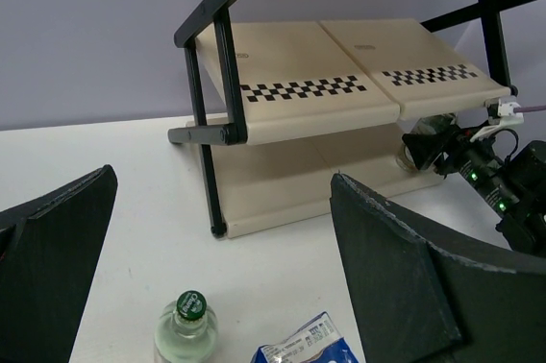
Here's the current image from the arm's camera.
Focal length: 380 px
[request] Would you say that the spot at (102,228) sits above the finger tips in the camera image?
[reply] No.
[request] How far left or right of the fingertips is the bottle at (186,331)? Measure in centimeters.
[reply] 4 centimeters left.
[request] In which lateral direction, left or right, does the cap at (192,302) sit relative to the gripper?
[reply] Left.
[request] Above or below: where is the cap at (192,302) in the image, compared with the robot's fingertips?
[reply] Below.
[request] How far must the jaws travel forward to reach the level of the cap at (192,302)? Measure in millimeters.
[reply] 16 millimeters.
